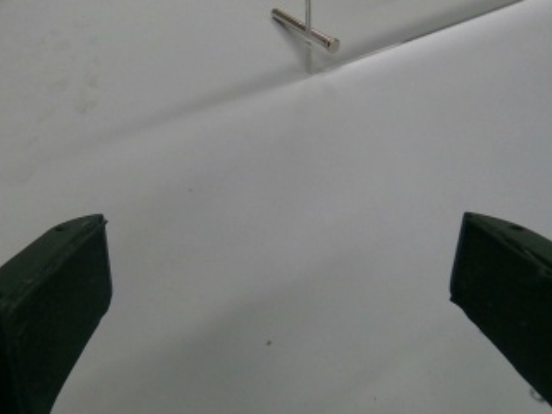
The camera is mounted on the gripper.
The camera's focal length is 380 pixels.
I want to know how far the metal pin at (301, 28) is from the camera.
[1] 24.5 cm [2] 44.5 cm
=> 1
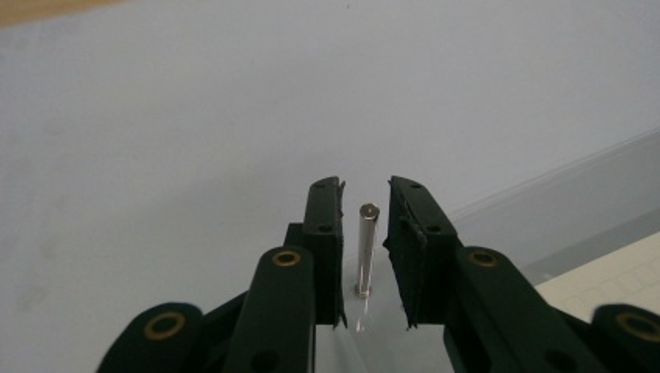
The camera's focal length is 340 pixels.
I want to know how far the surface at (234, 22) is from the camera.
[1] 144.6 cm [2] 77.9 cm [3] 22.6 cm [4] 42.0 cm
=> 3
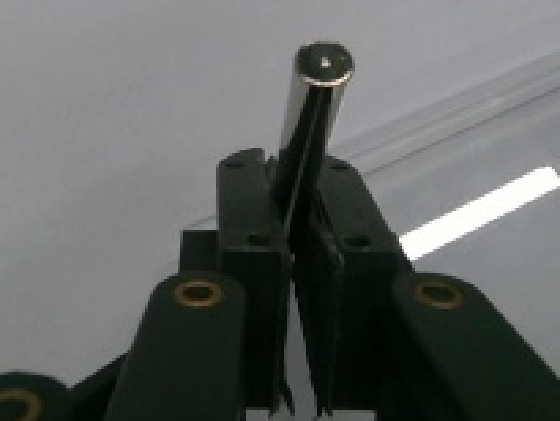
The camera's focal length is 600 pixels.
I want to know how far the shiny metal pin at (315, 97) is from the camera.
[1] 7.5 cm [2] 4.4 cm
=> 1
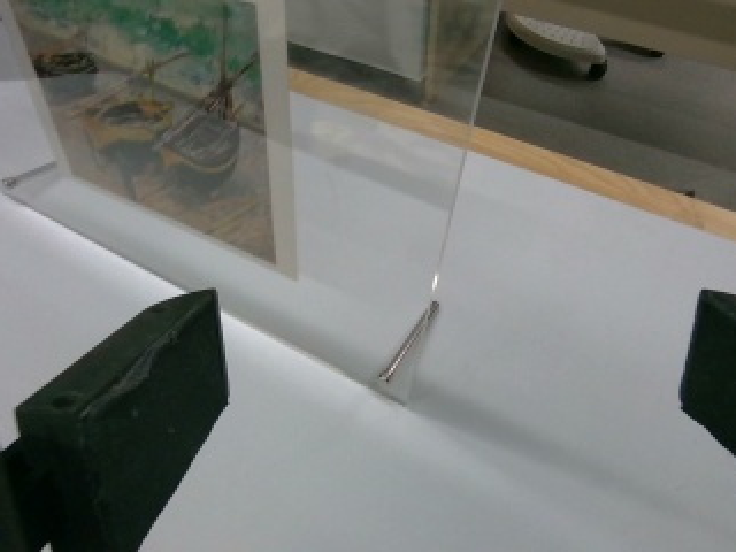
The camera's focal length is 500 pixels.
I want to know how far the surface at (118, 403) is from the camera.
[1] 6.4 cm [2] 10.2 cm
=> 1
